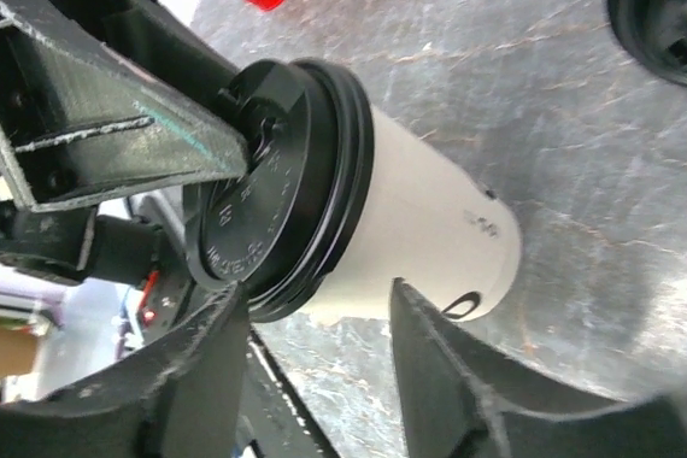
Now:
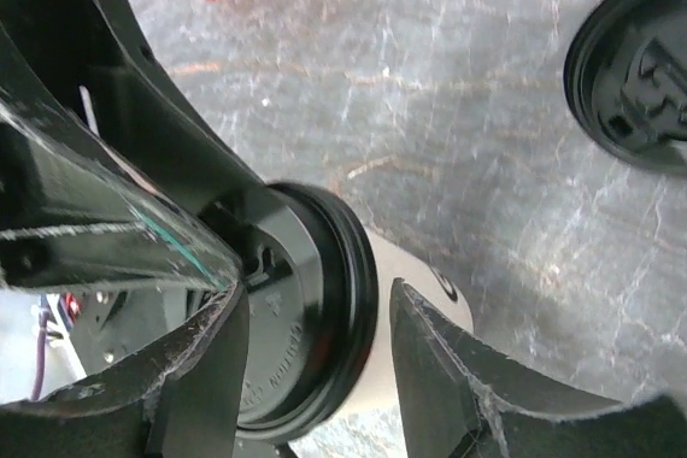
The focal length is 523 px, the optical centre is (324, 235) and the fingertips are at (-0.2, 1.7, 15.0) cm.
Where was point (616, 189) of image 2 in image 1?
[683, 127]
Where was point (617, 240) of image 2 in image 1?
[686, 185]
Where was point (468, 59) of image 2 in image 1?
[510, 17]
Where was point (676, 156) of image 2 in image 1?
out of view
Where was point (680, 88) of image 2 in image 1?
out of view
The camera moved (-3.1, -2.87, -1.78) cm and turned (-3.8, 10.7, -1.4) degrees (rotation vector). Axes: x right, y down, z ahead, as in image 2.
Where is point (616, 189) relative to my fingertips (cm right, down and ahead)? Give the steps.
Match in image 1: (683, 127)
Lens distortion: small
Without the rotation = (683, 127) rotated by (3.8, -10.7, 1.4) degrees = (561, 110)
Parallax in y = 110 - 189 = -79 px
Pixels from centre = 110 - 235 = -125 px
Depth = (focal length * move down - pixels from centre * move ahead) / parallax = (523 * (-2.87) - (-125) * (-1.78)) / (-79) = (-1501.01 - 222.5) / (-79) = -1723.51 / (-79) = 21.8 cm
Right of the camera = (x - centre x) * depth / focal length = (616 - 324) * 21.8 / 523 = 12.2 cm
Down from the camera = (y - centre y) * depth / focal length = (189 - 235) * 21.8 / 523 = -1.9 cm
Offset = (right, down, depth) - fingertips = (12.2, -1.9, 21.8) - (-0.2, 1.7, 15.0) = (12.4, -3.6, 6.8) cm
Would closing now pinch that exact spot? no
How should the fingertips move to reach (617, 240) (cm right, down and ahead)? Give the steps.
Match in image 1: (686, 185)
Lens distortion: small
Without the rotation = (686, 185) rotated by (3.8, -10.7, 1.4) degrees = (560, 163)
Parallax in y = 163 - 240 = -77 px
Pixels from centre = 163 - 235 = -72 px
Depth = (focal length * move down - pixels from centre * move ahead) / parallax = (523 * (-2.87) - (-72) * (-1.78)) / (-77) = (-1501.01 - 128.16) / (-77) = -1629.17 / (-77) = 21.2 cm
Right of the camera = (x - centre x) * depth / focal length = (617 - 324) * 21.2 / 523 = 11.9 cm
Down from the camera = (y - centre y) * depth / focal length = (240 - 235) * 21.2 / 523 = 0.2 cm
Offset = (right, down, depth) - fingertips = (11.9, 0.2, 21.2) - (-0.2, 1.7, 15.0) = (12.1, -1.5, 6.2) cm
Would closing now pinch that exact spot? no
